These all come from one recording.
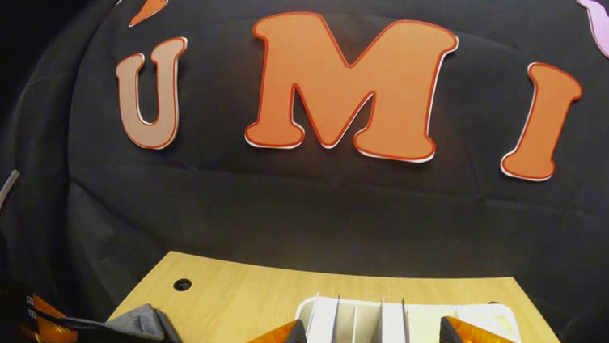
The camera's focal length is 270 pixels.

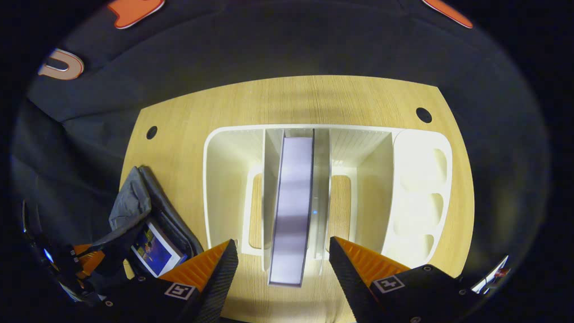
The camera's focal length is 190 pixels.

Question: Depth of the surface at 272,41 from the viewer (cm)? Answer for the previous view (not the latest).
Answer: 41.1 centimeters.

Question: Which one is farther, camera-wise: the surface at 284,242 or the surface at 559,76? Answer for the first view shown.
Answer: The surface at 284,242 is farther.

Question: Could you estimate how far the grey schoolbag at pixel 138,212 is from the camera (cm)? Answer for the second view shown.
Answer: Close to 33.7 centimeters.

